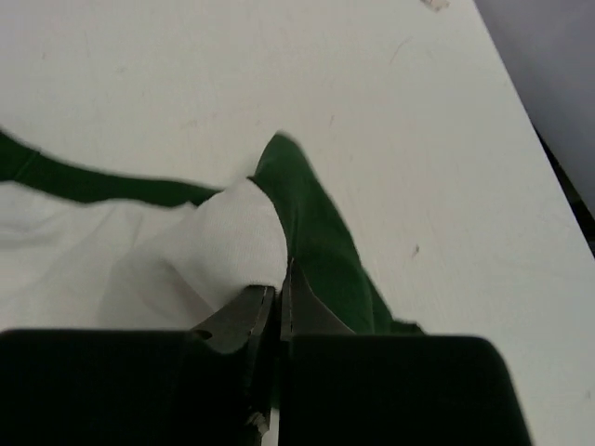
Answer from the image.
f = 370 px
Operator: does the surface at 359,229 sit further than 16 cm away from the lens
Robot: yes
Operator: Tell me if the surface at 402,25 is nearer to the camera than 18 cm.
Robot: no
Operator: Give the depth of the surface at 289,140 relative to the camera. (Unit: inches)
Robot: around 11.0 in
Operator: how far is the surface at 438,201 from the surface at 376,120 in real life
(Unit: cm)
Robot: around 8.5 cm
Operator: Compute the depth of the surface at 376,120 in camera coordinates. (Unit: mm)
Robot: around 307 mm
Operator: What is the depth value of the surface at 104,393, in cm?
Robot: around 3.0 cm
